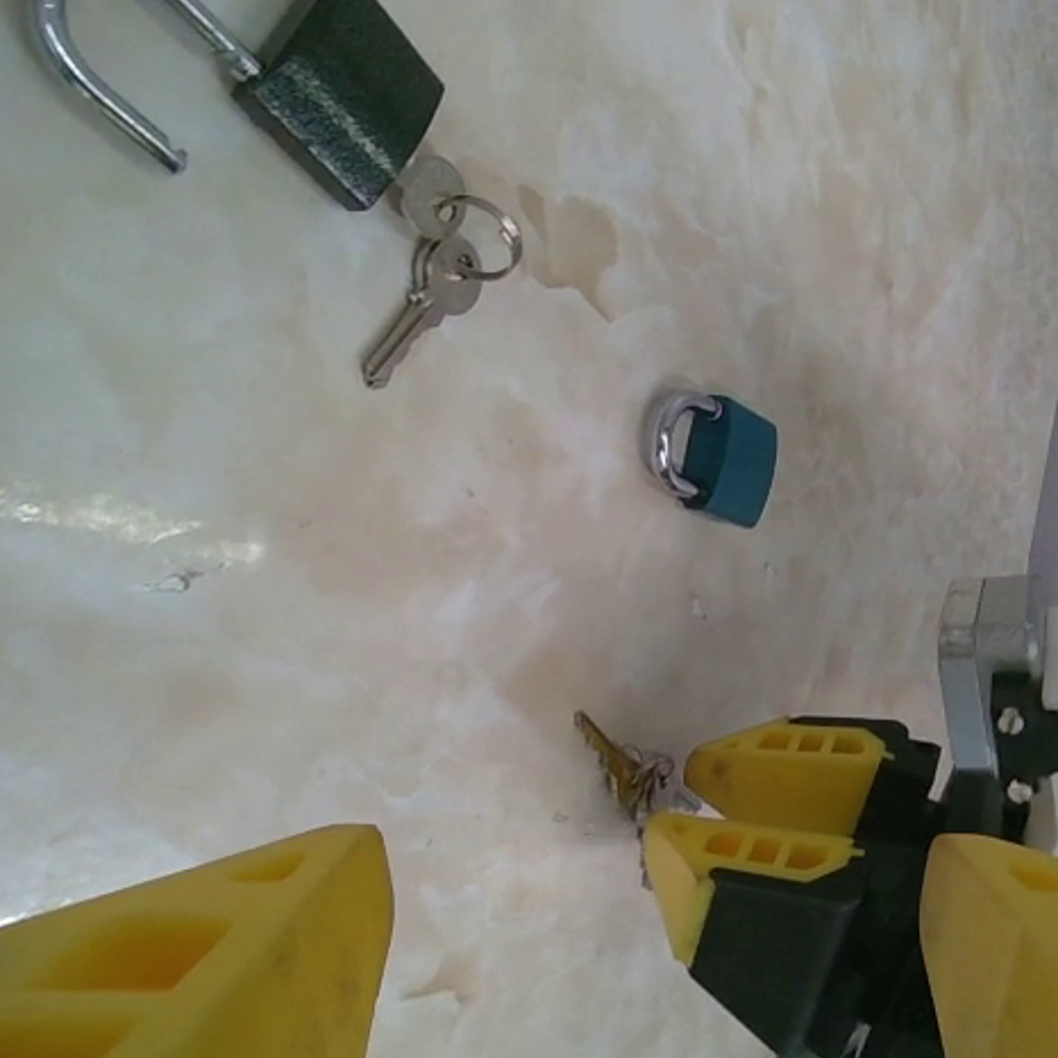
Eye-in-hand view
Q: Tell me if the blue padlock @ x=723, y=475 is wider than 19 mm. Write 1 for yes and 0 for no.
A: 1
